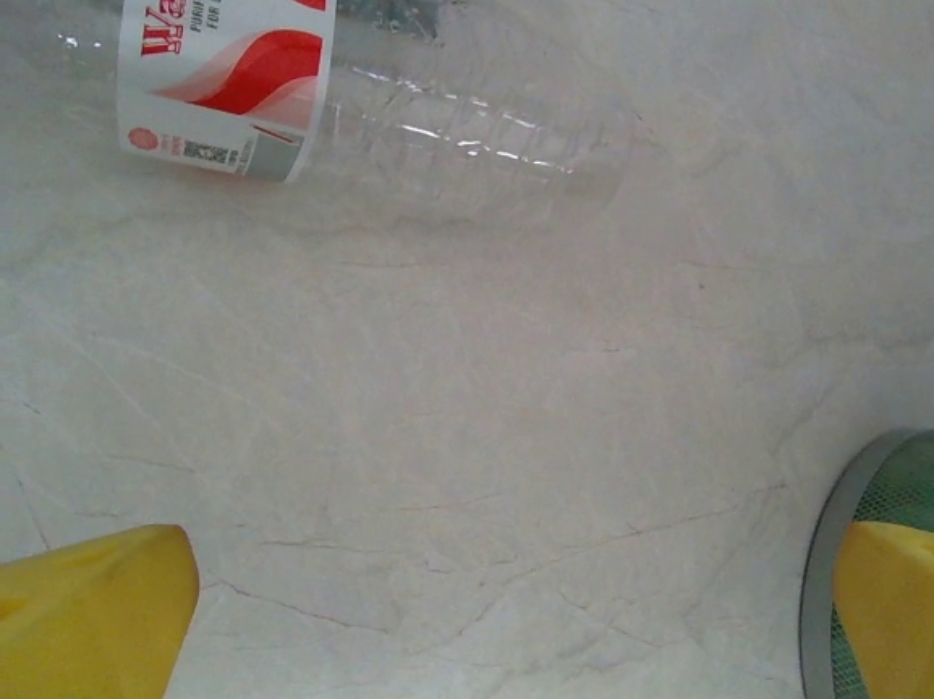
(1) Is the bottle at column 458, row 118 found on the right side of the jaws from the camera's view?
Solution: no
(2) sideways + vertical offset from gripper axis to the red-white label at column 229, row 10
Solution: 7.0cm to the left / 7.3cm up
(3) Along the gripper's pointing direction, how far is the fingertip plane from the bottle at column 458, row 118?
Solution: 13.8cm
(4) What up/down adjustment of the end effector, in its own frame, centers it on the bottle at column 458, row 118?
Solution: 4.2cm up
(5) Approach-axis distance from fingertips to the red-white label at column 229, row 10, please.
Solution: 10.7cm
